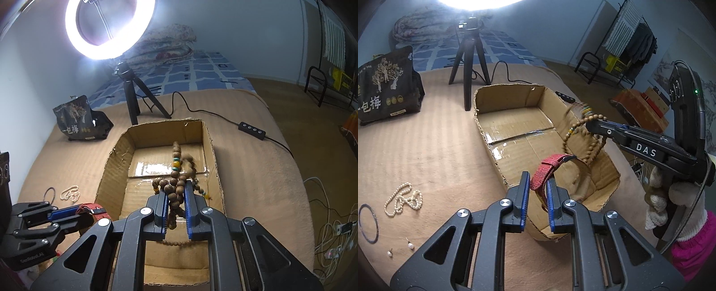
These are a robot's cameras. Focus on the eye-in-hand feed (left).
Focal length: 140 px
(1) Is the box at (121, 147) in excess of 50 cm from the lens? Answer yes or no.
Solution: No
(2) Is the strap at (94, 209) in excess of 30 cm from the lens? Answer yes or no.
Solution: No
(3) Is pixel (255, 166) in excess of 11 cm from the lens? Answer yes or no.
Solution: Yes
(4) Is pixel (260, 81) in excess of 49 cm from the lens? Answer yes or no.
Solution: Yes
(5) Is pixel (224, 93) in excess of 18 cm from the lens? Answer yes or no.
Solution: Yes
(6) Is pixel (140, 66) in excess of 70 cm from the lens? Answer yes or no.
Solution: Yes
